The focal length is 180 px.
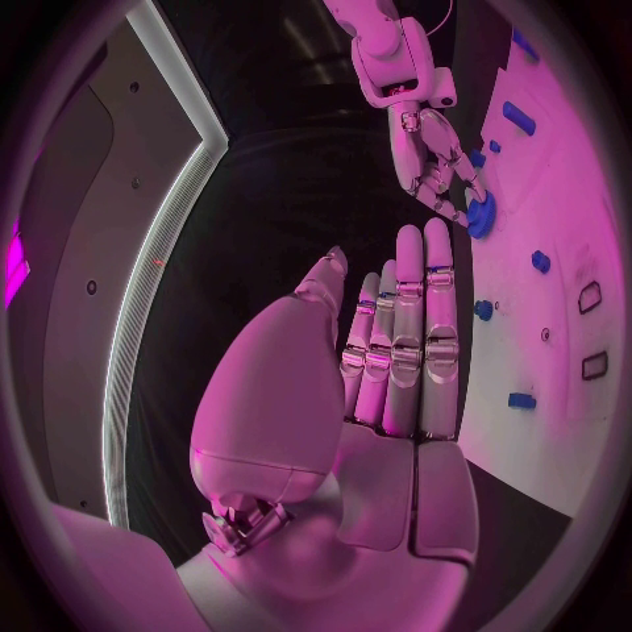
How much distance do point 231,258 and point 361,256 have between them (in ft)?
1.805

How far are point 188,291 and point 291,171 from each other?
68.7 centimetres

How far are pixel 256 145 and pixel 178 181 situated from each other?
568 millimetres

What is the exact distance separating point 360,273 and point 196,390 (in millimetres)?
754

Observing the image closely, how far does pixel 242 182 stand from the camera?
2.672 ft

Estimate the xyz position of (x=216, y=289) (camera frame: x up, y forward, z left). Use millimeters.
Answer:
(103, 709, 452)

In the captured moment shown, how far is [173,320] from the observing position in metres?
0.746

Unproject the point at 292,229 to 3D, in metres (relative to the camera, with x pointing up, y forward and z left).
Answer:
(0.277, 0.666, 0.104)

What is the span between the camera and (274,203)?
0.719 metres

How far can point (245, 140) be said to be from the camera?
92.7 centimetres

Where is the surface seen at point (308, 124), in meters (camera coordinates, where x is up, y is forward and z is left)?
(0.888, 0.798, 0.063)

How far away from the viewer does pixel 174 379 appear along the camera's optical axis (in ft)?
2.208

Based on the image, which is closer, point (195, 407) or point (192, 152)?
point (195, 407)

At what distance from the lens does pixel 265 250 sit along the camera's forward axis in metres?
0.680

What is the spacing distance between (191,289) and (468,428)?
41.07 inches

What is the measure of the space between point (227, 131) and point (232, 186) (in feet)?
1.807

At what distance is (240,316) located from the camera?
0.651 metres

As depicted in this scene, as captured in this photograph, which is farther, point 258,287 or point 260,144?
point 260,144

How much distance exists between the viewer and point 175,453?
23.44 inches

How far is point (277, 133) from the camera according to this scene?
0.842m
